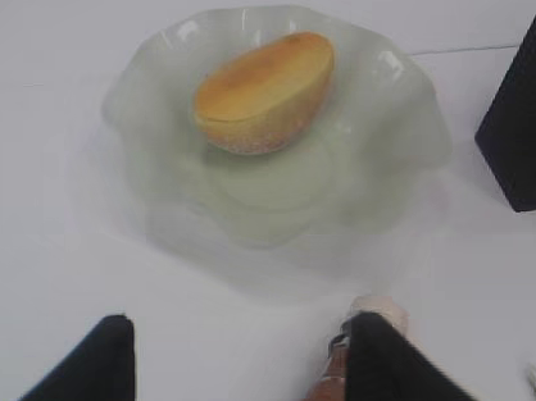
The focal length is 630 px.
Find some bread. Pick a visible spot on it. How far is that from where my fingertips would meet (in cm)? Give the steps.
Where the fingertips would meet: at (241, 359), depth ≈ 12.0 cm
Bread: at (260, 99), depth ≈ 39.8 cm
Forward = object depth − fingertip depth = 39.8 − 12.0 = 27.8 cm
Right of the fingertips ≈ 1.8 cm
Down from the fingertips ≈ -9.1 cm
Straight-line distance = √(forward² + right² + down²) = √(27.8² + 1.8² + (-9.1)²) = 29.3 cm
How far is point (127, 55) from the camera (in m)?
0.514
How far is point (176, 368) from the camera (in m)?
0.347
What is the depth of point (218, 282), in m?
0.382
